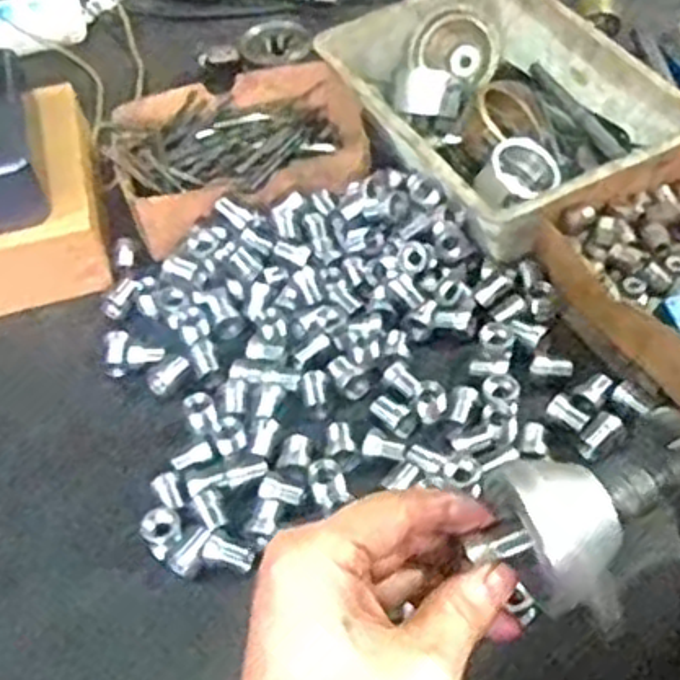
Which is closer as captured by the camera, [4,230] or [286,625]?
[286,625]

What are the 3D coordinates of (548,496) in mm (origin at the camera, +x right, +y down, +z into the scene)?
(69, 51, 320)

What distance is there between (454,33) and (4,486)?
0.47m

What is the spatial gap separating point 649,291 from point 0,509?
41.2cm

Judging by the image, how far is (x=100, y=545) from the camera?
544mm

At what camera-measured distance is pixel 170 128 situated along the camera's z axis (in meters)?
0.73

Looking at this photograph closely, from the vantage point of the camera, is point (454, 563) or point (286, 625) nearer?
point (286, 625)

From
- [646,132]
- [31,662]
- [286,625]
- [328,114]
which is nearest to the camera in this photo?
[286,625]

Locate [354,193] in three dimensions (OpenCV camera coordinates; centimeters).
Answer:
(1.0, -10.1, 68.2)

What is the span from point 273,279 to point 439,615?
1.208ft

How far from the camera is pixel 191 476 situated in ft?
1.79

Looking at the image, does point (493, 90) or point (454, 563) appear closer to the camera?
point (454, 563)

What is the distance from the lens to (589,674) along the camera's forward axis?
1.510 ft

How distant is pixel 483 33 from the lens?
0.75 meters

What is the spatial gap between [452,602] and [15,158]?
43.2 centimetres

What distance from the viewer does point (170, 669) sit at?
0.48m

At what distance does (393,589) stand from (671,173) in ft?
1.39

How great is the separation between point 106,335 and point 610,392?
31.4 cm

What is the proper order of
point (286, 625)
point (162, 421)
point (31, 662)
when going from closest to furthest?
point (286, 625)
point (31, 662)
point (162, 421)

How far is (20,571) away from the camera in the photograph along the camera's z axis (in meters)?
0.54

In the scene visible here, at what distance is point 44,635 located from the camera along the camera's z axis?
512 millimetres

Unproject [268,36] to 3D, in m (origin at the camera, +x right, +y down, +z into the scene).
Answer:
(-0.059, -0.252, 0.828)

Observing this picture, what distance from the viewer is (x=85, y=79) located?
855mm
